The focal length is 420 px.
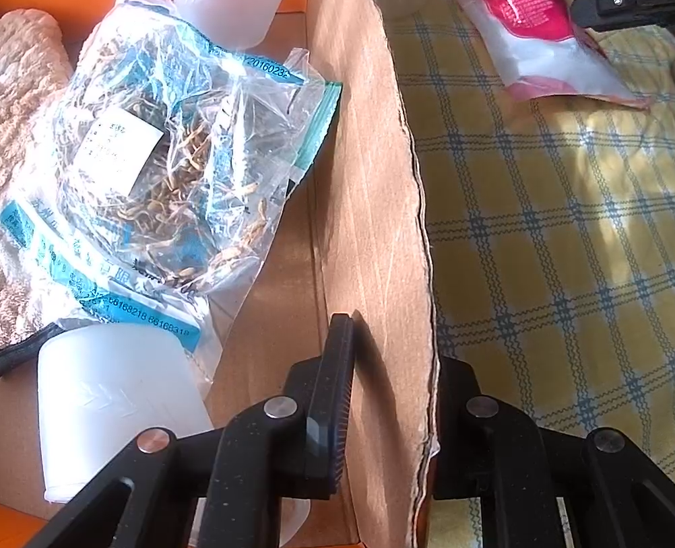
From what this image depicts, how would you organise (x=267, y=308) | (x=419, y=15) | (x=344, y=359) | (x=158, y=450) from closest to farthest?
1. (x=158, y=450)
2. (x=344, y=359)
3. (x=267, y=308)
4. (x=419, y=15)

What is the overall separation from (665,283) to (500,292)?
0.140 metres

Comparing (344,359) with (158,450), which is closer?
(158,450)

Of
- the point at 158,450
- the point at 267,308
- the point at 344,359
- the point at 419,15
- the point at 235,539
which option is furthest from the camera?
the point at 419,15

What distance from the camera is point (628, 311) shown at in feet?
0.719

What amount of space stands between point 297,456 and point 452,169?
206mm

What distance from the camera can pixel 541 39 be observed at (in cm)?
27.0

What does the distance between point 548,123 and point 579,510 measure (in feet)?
0.893

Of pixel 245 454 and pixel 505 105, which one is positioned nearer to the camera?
pixel 245 454

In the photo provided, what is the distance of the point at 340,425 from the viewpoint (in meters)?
0.085

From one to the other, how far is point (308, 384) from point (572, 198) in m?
0.229

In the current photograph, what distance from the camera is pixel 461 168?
24.1 centimetres

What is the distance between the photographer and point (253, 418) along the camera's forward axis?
84mm

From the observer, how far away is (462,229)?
0.229 meters

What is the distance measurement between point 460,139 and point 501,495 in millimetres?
231

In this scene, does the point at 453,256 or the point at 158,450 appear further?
the point at 453,256

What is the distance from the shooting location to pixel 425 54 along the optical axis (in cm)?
27.0

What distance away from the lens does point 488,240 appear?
8.95 inches

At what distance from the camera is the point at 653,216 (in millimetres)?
243

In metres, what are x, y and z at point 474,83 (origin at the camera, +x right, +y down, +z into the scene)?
(0.098, -0.137, 0.266)

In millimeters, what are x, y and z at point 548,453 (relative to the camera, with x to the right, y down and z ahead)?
(42, 39, 72)

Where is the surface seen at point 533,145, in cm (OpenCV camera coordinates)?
(13.4, -8.6, 25.1)

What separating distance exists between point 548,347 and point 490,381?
0.135ft
